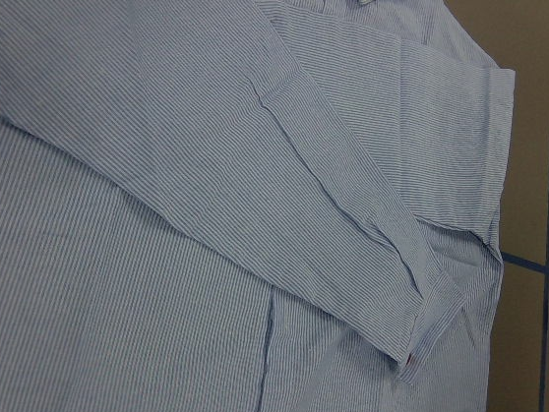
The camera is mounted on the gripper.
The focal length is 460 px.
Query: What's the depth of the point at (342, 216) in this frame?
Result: 406 mm
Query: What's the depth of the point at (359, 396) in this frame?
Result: 399 mm
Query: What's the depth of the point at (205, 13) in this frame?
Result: 357 mm
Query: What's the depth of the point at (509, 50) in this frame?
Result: 581 mm
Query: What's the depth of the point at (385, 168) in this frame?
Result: 435 mm
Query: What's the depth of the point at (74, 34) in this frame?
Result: 305 mm
